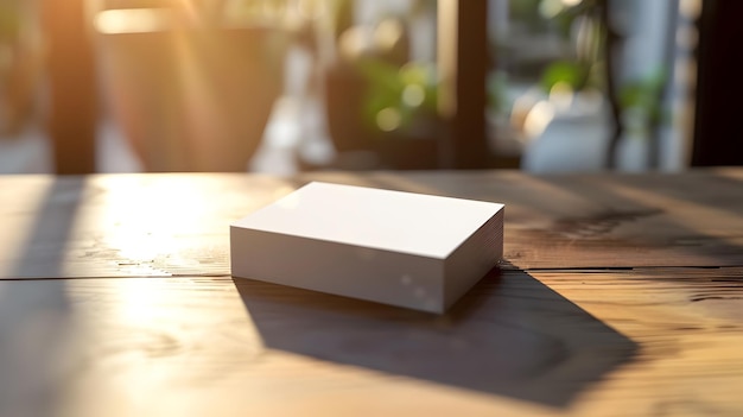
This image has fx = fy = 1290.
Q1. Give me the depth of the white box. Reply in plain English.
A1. The camera is separated from the white box by 49.0 centimeters.

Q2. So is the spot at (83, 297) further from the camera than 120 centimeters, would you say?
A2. No

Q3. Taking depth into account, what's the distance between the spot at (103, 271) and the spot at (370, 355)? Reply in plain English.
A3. Straight-line distance, the spot at (103, 271) to the spot at (370, 355): 12.6 centimeters.

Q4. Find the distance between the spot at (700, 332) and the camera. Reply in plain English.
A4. The camera sees the spot at (700, 332) at a depth of 48.0 centimeters.

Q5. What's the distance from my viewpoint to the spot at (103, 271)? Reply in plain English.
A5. The camera depth at the spot at (103, 271) is 52.2 centimeters.

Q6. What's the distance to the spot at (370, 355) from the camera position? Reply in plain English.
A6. Relative to the camera, the spot at (370, 355) sits at a depth of 46.4 centimeters.

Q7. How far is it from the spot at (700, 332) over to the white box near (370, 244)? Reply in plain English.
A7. From the spot at (700, 332) to the white box near (370, 244) it is 12.7 centimeters.

